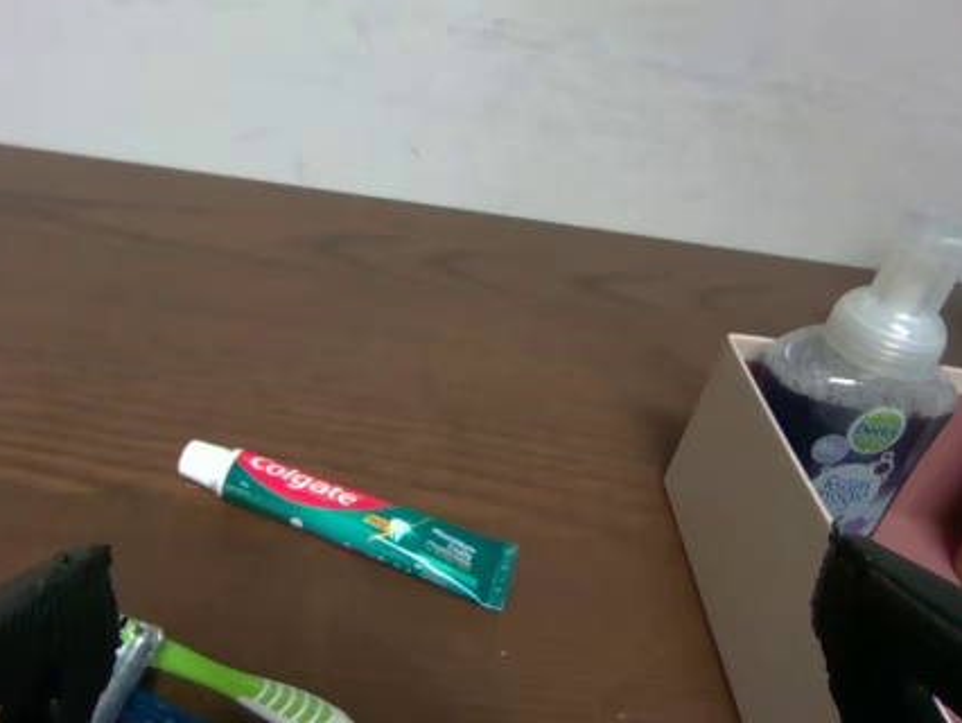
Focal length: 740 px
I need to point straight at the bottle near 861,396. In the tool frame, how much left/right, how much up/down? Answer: right by 16 centimetres, down by 8 centimetres
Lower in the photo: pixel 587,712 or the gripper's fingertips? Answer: pixel 587,712
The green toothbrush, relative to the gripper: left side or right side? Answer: left
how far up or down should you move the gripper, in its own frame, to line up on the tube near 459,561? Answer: down by 15 centimetres
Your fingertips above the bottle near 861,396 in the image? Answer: no
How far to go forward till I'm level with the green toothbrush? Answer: 9 centimetres
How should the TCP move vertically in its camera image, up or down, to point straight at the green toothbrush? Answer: down
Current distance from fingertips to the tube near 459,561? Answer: 21 centimetres
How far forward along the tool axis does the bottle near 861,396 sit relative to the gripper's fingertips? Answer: 17 centimetres
